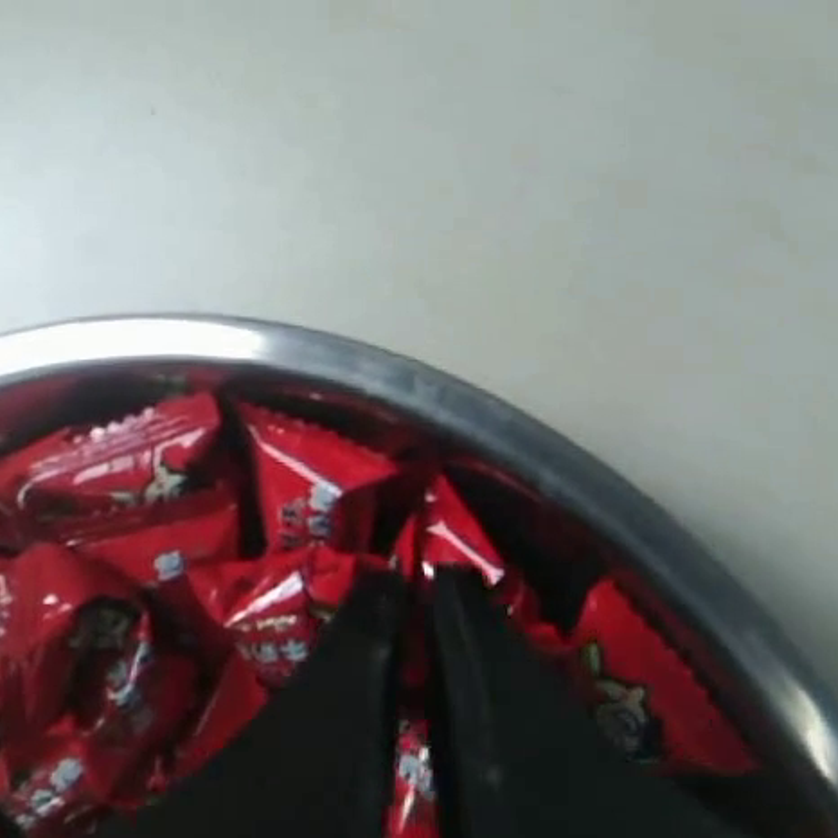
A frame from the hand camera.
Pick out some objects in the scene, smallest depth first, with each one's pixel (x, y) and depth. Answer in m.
red candy wrapper: [443, 531], 0.136 m
red candy wrapper: [133, 696], 0.137 m
red candy wrapper: [315, 484], 0.137 m

